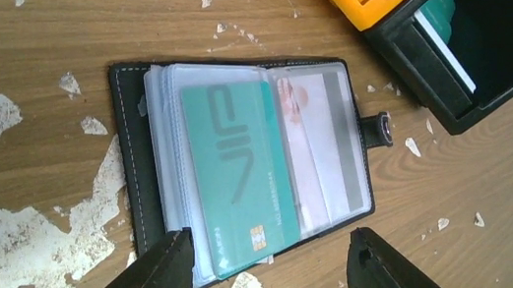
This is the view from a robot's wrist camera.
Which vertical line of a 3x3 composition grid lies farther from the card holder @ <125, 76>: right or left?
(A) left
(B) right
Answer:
B
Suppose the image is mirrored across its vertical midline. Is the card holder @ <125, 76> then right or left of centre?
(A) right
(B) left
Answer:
A
